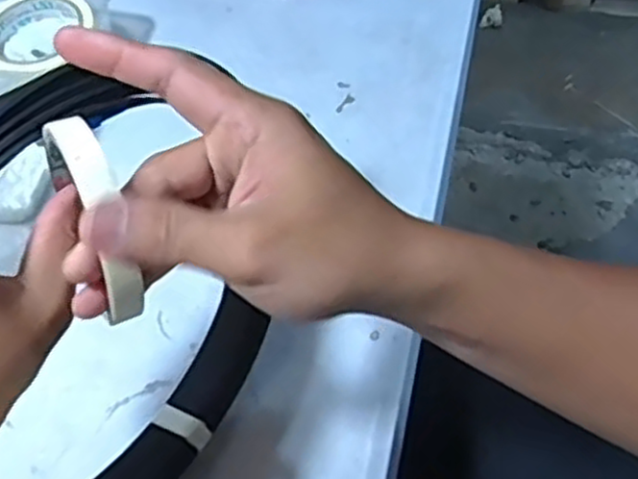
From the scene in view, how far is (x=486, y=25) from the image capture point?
1.609m

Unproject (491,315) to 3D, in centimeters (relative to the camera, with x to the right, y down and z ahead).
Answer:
(7.5, 3.1, 31.4)

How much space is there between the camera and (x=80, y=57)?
282 mm

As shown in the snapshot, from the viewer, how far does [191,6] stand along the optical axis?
0.743 m

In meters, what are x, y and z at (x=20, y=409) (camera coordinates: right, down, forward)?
(-0.203, 0.112, 0.565)

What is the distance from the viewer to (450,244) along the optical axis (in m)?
0.307

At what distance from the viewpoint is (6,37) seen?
68.7 centimetres

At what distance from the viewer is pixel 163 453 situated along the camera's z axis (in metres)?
0.507

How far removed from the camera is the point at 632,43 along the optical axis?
1.515m

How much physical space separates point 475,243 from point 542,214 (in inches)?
43.19

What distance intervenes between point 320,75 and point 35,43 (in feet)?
0.841

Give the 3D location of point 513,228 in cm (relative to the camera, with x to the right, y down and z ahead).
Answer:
(36.7, -2.3, 134.0)

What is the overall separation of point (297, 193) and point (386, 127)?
14.74 inches

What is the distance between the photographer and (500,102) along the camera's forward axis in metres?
1.493

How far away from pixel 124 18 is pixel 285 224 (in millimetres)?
554

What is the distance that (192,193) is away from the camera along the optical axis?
11.89 inches
